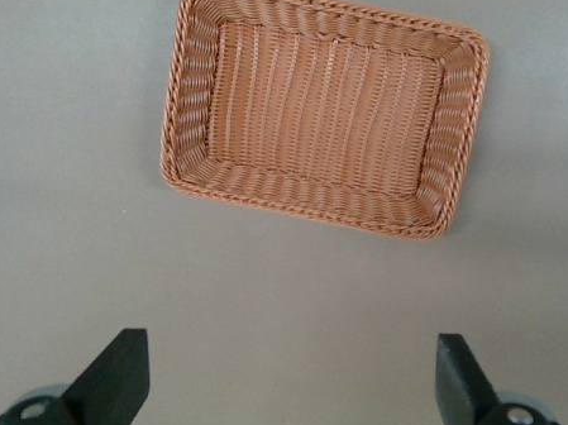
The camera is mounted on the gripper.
Report the longest visible dimension of the empty brown basket. Measure in millimeters. No need to be exact. Just the number.
345
narrower than 100mm, the empty brown basket?
No
Camera-to-empty brown basket range (millimeters)? No need to be exact. Just the number.
529
